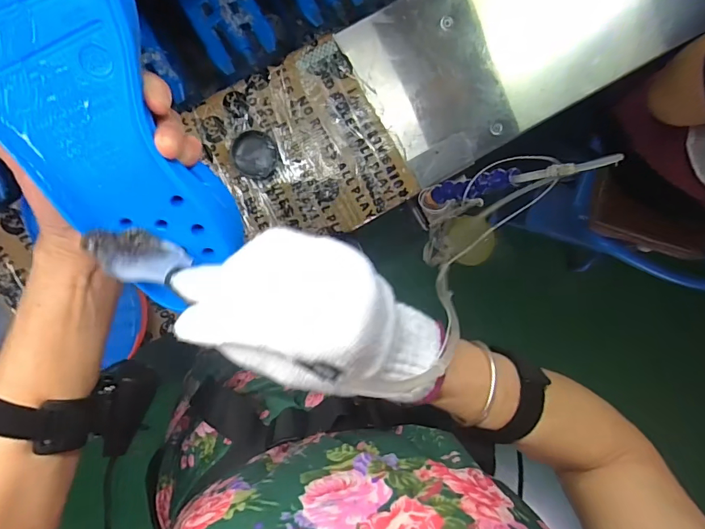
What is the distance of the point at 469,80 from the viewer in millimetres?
588

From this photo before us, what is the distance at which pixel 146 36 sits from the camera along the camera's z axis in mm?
570

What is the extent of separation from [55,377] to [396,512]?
237 millimetres

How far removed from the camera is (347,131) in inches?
22.73

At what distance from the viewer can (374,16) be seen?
574 millimetres

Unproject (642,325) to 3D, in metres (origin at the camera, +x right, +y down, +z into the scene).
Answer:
(0.734, 0.155, 1.077)

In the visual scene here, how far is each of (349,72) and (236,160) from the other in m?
0.191

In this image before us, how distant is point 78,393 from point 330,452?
0.602 feet

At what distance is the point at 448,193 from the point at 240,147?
27.7 cm

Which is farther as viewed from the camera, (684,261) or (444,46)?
(684,261)

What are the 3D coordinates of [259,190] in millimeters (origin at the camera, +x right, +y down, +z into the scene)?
(-126, -100, 574)

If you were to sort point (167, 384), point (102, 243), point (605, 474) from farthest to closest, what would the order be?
point (167, 384) → point (605, 474) → point (102, 243)

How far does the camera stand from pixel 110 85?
0.734ft

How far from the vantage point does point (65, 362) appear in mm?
286

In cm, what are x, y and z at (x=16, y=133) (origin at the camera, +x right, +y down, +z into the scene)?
(-17.7, -6.9, 22.5)

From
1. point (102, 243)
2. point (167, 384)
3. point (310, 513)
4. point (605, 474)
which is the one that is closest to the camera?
point (310, 513)

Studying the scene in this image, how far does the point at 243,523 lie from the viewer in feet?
0.650

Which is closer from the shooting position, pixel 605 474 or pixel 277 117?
pixel 605 474

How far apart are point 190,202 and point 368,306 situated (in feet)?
0.418

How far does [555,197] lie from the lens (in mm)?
1001

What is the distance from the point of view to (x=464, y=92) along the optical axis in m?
0.588

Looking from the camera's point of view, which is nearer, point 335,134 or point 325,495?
point 325,495

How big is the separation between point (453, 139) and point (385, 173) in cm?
10.5
